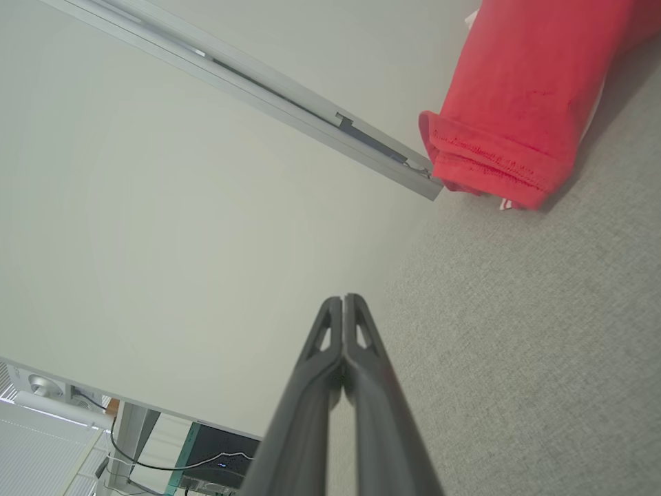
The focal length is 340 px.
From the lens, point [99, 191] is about 72.4 centimeters away.
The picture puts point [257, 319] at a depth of 87.8 centimeters.
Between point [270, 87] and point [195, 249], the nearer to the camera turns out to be point [270, 87].
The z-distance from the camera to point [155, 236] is 77.1 centimeters.
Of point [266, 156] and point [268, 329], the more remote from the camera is point [268, 329].
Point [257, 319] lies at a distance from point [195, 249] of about 23.8 centimeters.
